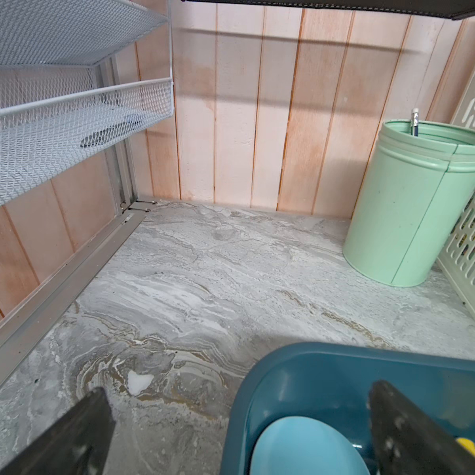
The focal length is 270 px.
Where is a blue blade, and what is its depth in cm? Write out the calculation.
Position in the image: (303, 448)
Edges: (255, 445), (353, 445)
Span in pixels = 353 - 255 = 98 px
Physical span ≈ 6.0 cm
Distance from the camera = focal length * physical span / span in pixels = 270 * 6.0 / 98 = 16.5 cm
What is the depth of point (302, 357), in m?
0.15
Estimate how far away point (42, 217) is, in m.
0.34
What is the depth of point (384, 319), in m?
0.28
